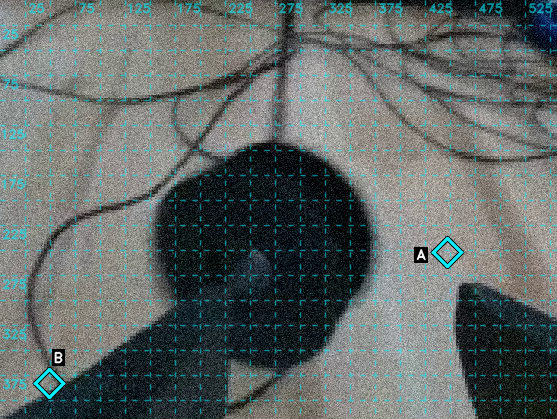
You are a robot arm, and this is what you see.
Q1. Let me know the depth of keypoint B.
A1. About 0.211 m from the camera.

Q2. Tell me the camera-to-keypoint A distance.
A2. It's roughly 0.279 m from the lens.

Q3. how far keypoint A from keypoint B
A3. About 0.183 m.

